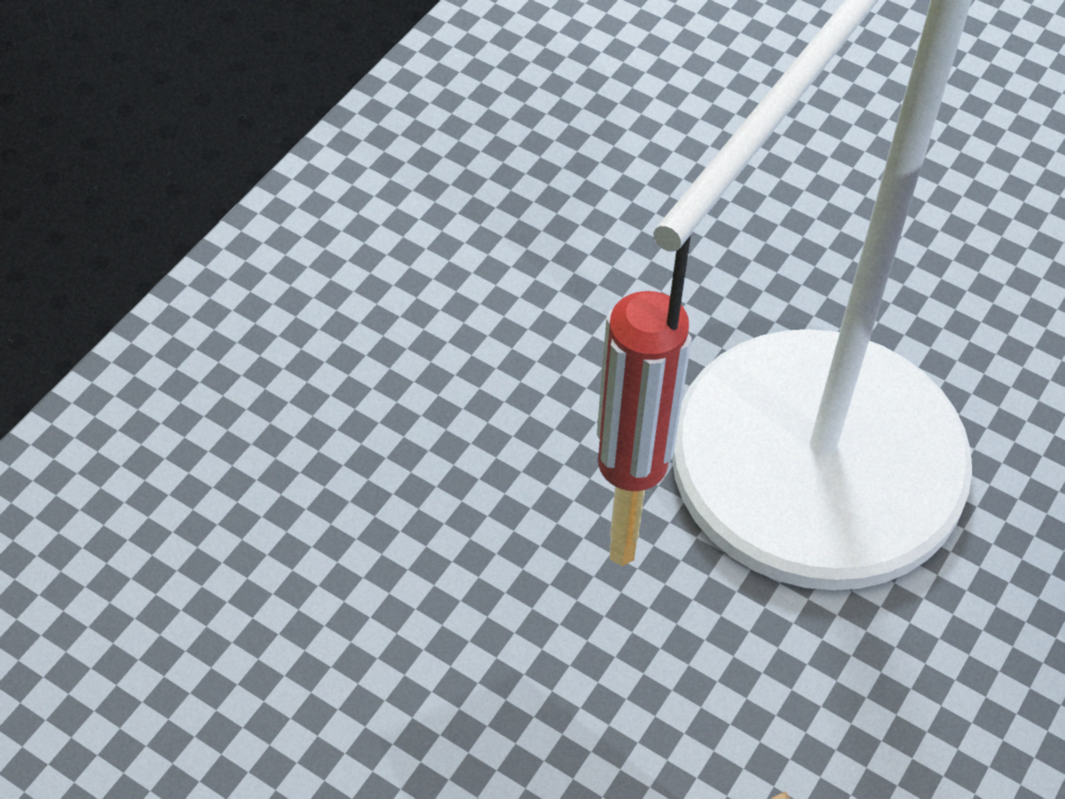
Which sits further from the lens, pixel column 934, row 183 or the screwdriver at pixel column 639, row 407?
pixel column 934, row 183
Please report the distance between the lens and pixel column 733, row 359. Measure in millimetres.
651 mm
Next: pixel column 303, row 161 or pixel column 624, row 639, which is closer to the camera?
pixel column 624, row 639
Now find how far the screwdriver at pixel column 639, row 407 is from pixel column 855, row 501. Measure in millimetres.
292 mm
